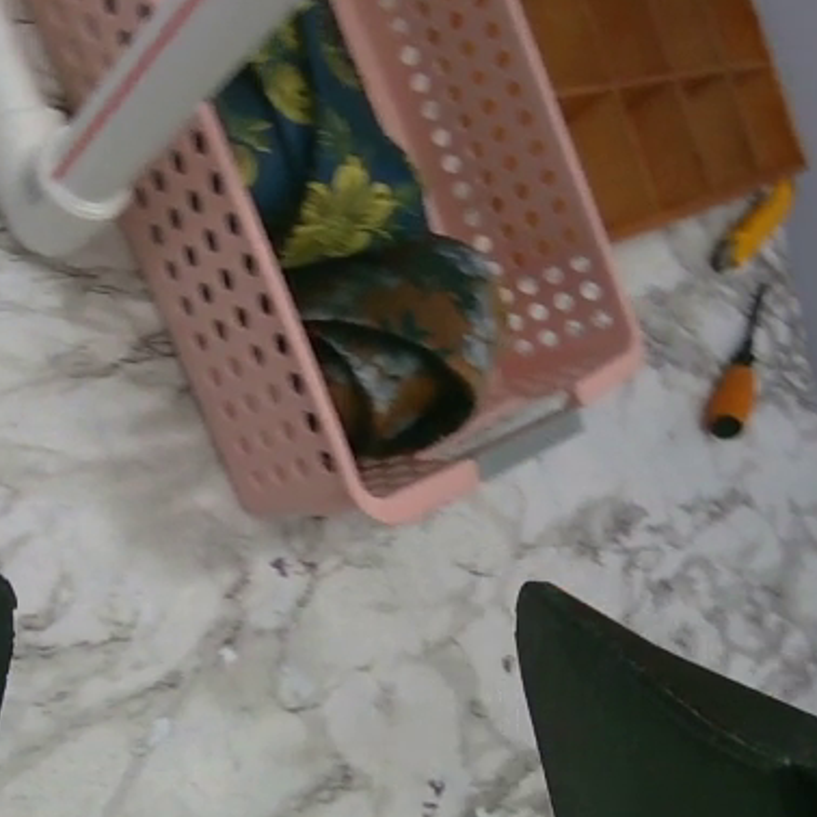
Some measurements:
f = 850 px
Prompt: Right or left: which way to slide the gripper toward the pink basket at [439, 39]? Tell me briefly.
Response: The pink basket at [439, 39]? right.

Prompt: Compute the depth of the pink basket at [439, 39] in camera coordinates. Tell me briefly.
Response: Depth: 16.6 in.

